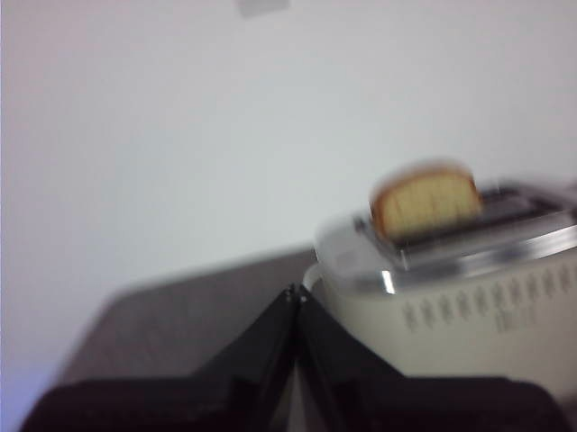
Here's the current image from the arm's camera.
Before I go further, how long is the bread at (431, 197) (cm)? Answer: 9.7 cm
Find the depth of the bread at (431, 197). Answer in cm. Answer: 37.6 cm
